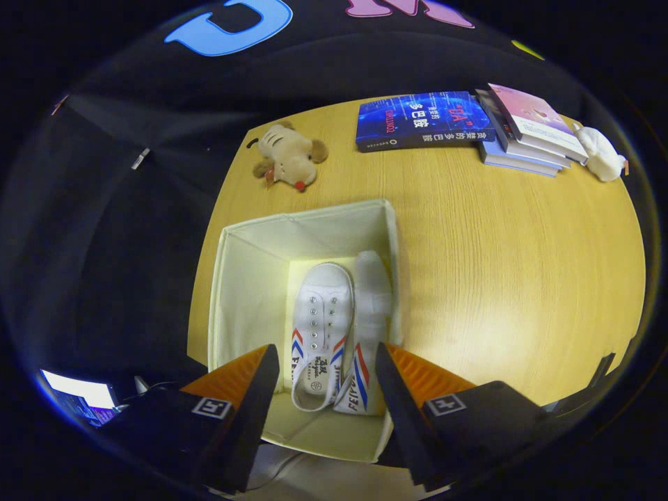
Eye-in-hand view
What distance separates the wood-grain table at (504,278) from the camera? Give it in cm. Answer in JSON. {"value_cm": 26.8}
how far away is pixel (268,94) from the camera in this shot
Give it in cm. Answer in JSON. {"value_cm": 56.9}
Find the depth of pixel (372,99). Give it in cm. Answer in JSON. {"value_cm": 51.9}
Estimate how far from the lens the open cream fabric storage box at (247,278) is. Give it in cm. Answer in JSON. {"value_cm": 29.5}
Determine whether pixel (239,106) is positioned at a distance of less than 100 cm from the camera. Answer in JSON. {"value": true}
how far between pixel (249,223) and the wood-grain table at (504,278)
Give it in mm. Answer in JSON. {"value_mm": 361}
